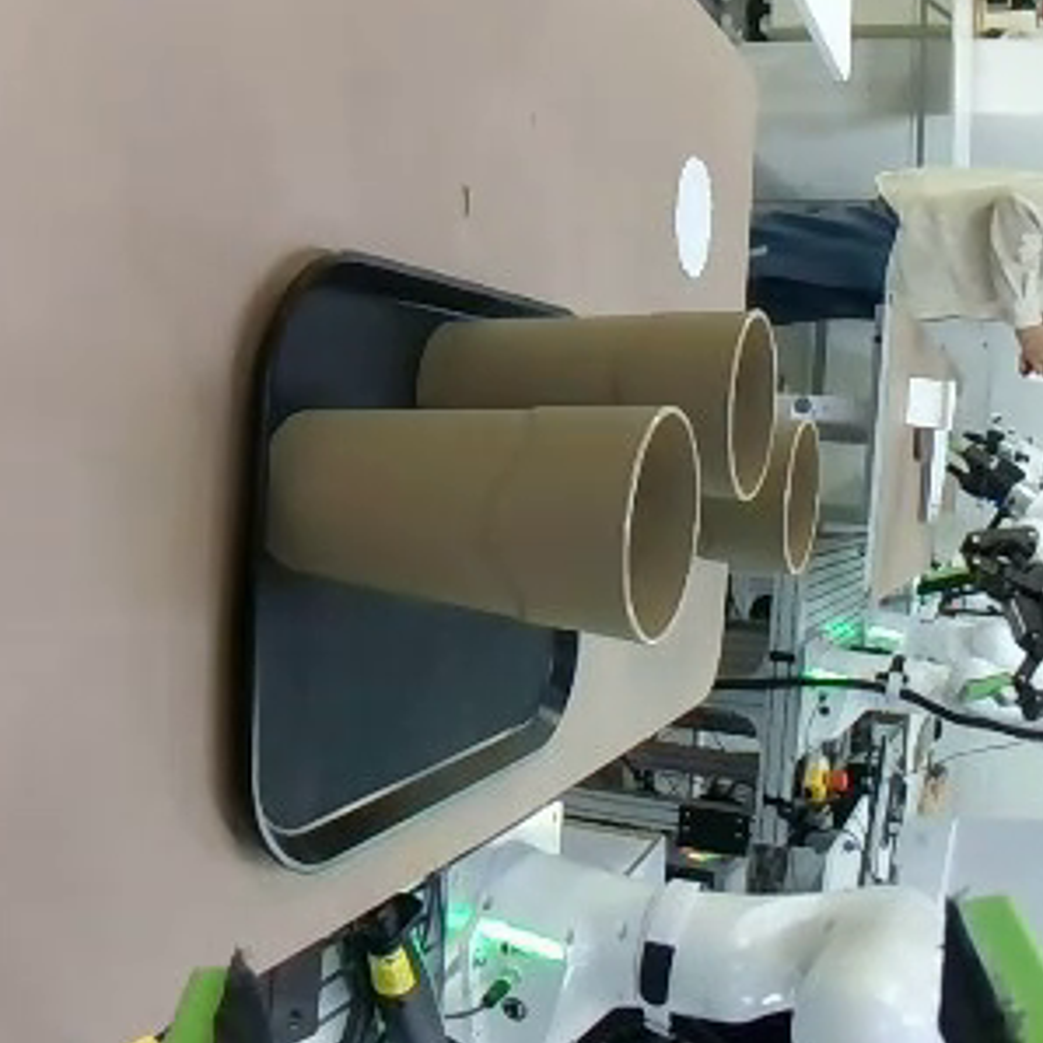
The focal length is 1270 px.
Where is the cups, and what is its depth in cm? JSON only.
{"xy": [502, 540], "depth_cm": 43.7}
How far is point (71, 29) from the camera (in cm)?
36.4
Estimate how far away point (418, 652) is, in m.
0.62
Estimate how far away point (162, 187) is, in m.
0.42
